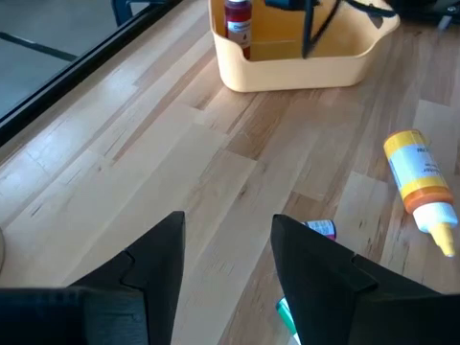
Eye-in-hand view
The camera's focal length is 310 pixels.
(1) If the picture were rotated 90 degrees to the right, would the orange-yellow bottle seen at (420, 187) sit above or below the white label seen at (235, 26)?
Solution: below
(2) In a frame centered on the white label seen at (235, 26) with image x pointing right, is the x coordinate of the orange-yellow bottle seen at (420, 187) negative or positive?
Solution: positive
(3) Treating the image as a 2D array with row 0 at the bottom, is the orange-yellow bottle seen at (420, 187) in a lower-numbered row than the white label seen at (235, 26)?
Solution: yes
